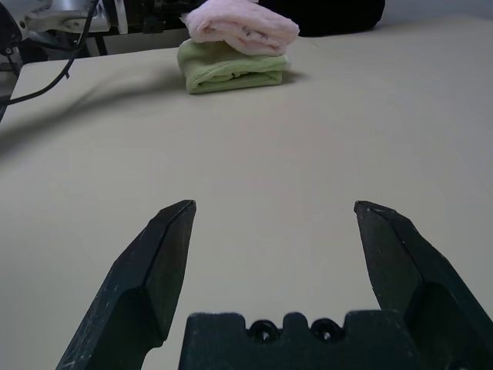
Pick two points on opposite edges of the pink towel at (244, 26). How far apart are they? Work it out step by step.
Physical span ≈ 17.4 cm
Opposite edges: (190, 13), (294, 39)
Span in pixels = √((294 − 190)² + (39 − 13)²) = 107 px
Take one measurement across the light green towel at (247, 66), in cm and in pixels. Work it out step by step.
Physical span ≈ 17.9 cm
Opposite edges: (179, 66), (286, 66)
Span in pixels = 286 − 179 = 107 px
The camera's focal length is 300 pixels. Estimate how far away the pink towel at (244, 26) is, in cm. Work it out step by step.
Distance from the camera = focal length × physical span / span in pixels = 300 × 17.4 / 107 = 48.8 cm
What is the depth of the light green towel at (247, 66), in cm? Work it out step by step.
Distance from the camera = focal length × physical span / span in pixels = 300 × 17.9 / 107 = 50.2 cm
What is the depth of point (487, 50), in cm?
70.6
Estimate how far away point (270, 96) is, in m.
0.472
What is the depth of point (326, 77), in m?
0.546
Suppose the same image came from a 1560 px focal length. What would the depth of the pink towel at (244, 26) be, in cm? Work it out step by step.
Distance from the camera = focal length × physical span / span in pixels = 1560 × 17.4 / 107 = 253.7 cm
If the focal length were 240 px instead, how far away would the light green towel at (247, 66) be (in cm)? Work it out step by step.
Distance from the camera = focal length × physical span / span in pixels = 240 × 17.9 / 107 = 40.1 cm
